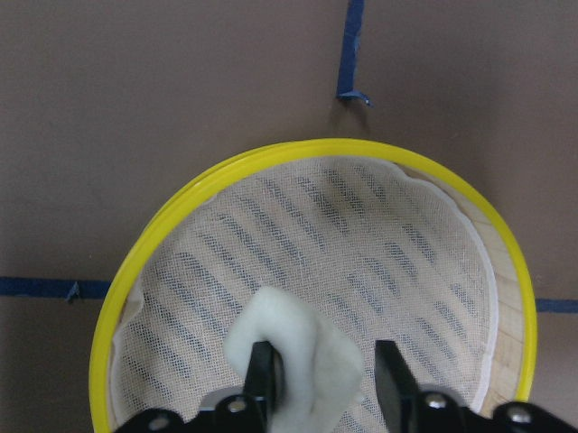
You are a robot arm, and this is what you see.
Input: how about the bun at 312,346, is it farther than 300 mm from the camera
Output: no
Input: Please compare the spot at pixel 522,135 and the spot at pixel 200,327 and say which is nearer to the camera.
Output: the spot at pixel 200,327
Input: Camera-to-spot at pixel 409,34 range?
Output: 252 mm
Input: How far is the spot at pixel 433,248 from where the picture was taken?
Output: 240 mm
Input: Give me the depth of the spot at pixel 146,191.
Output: 227 mm
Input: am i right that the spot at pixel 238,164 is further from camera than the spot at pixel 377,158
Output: no
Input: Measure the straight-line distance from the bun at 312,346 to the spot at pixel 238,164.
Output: 81 mm
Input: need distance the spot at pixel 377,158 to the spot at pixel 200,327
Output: 125 mm
